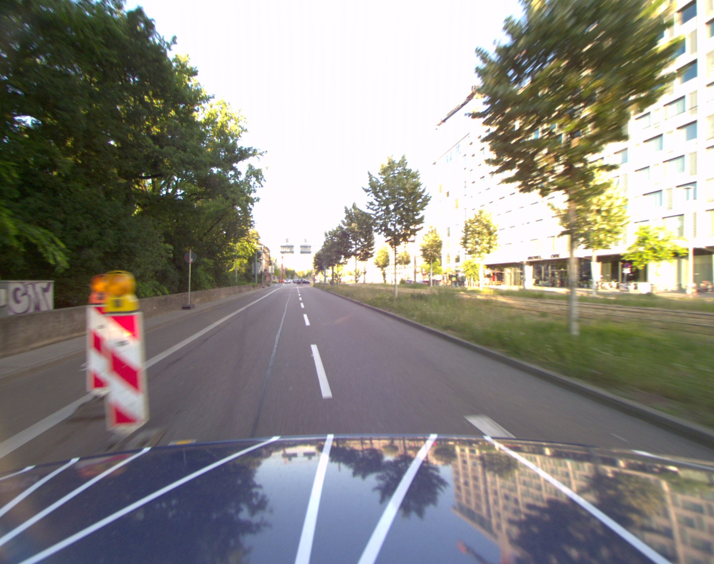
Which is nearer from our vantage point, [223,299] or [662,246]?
[223,299]

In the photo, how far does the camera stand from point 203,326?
1061cm

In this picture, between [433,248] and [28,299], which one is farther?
[433,248]

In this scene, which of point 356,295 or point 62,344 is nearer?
point 62,344

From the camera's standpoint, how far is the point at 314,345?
7.51m

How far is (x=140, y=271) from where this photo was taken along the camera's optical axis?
35.8 ft

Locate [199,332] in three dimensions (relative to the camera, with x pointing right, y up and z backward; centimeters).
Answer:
(-507, -162, -934)

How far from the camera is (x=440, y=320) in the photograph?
9142 millimetres

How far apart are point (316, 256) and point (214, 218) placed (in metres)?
33.6

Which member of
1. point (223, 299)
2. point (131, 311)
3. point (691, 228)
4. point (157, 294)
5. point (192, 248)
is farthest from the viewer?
point (691, 228)

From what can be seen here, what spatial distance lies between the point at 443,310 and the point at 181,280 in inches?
593

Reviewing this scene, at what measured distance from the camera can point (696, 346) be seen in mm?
5499

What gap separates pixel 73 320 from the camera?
23.4 ft

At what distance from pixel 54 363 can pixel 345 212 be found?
850 inches

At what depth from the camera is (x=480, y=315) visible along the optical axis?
418 inches

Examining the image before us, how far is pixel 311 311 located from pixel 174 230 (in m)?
9.96

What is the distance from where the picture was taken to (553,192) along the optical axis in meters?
6.08

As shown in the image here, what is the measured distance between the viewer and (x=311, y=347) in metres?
7.26

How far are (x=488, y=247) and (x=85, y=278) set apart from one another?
27.0 metres

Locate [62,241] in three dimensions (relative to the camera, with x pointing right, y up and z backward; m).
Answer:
(-9.27, 1.28, -8.81)

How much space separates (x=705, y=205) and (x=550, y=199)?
1456 inches

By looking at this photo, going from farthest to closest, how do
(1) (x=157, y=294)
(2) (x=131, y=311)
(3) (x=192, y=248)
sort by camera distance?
(3) (x=192, y=248) > (1) (x=157, y=294) > (2) (x=131, y=311)

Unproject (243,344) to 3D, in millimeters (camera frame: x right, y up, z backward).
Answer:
(-2974, -1625, -7693)
